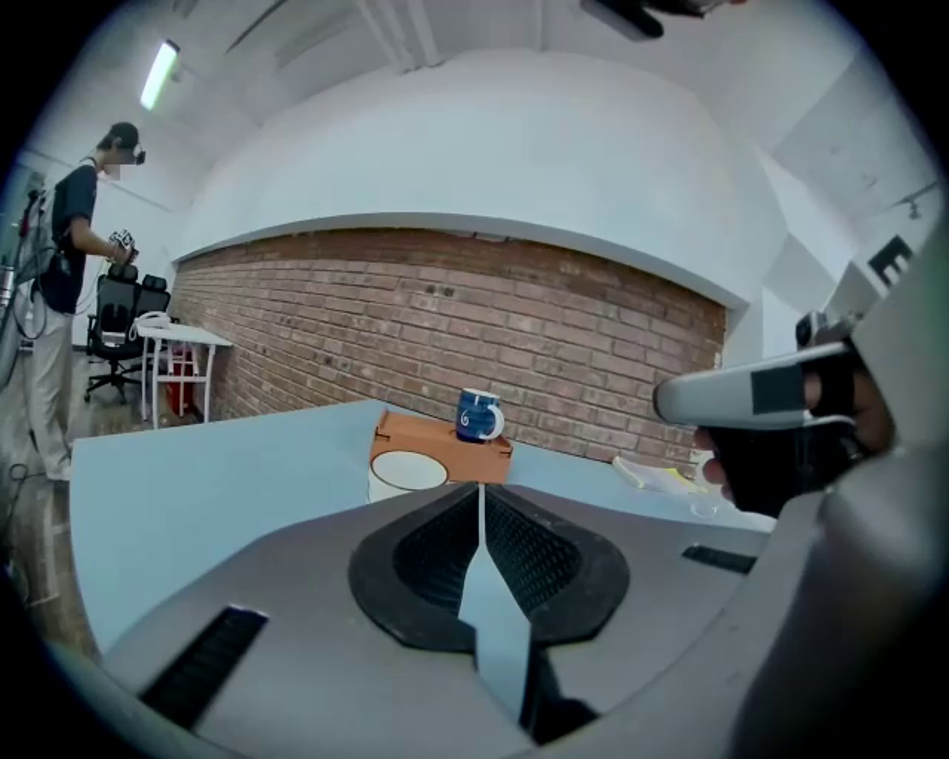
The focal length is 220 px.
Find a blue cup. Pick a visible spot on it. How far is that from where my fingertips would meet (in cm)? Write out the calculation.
Where the fingertips would meet: pixel (492, 481), depth ≈ 11.0 cm
Blue cup: pixel (479, 418), depth ≈ 37.6 cm
Ahead = object depth − fingertip depth = 37.6 − 11.0 = 26.6 cm
Right of the fingertips ≈ -0.4 cm
Down from the fingertips ≈ 1.4 cm
Distance = √(ahead² + right² + down²) = √(26.6² + (-0.4)² + 1.4²) = 26.6 cm
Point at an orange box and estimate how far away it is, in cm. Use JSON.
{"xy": [442, 446], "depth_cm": 35.2}
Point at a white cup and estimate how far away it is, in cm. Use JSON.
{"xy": [408, 473], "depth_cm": 20.1}
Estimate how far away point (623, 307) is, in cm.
65.4
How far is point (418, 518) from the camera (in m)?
0.067
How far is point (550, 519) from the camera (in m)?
0.067
